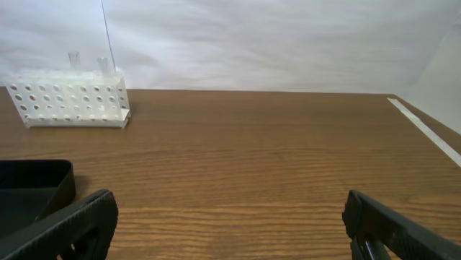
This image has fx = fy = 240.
[INFO] sideways move to the rack @ (68, 100) (cm; positive means right): -30.6
[INFO] forward distance from fingertips along the approach axis to the rack @ (68, 100) (cm): 28.9
